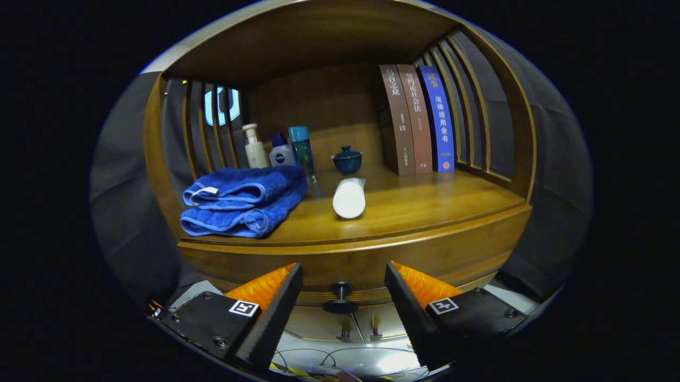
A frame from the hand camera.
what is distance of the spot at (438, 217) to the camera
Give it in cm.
About 16.1 cm from the camera.
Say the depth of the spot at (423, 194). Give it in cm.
About 22.5 cm.
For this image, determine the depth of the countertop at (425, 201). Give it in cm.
That's 20.1 cm.
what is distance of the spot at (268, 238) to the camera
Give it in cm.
Roughly 17.3 cm.
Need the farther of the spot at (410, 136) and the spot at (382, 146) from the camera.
The spot at (382, 146), by depth.
